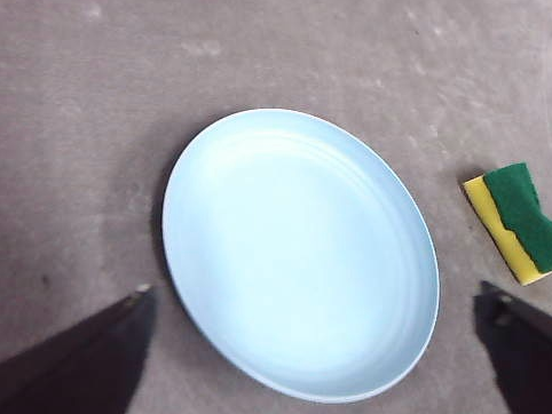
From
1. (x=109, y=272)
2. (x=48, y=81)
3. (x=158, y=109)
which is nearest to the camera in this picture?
(x=109, y=272)

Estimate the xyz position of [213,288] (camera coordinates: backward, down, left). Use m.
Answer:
(-0.311, 0.048, 0.036)

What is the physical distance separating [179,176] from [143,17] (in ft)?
0.491

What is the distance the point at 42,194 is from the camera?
29.9cm

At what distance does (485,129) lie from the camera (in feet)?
1.781

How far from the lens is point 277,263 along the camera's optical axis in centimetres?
34.1

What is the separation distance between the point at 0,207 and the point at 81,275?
5.4cm

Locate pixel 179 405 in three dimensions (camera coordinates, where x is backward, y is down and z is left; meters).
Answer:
(-0.279, 0.103, 0.050)

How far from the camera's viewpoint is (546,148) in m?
0.586

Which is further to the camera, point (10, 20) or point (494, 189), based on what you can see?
point (494, 189)

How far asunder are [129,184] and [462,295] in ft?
0.876

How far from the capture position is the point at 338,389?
0.996 feet

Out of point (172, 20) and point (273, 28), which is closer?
point (172, 20)

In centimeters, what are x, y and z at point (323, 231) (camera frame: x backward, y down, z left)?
(-37.1, 1.8, -3.4)

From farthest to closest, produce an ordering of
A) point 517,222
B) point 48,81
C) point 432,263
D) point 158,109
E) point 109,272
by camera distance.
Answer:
point 517,222 → point 432,263 → point 158,109 → point 48,81 → point 109,272

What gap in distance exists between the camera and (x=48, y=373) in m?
0.091

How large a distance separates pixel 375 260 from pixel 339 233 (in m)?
0.033

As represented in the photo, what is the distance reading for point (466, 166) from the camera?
0.497m

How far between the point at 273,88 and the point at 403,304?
0.656 feet

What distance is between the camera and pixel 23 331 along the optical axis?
264 mm

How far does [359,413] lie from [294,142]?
19.1cm

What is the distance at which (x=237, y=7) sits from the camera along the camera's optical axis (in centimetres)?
45.0
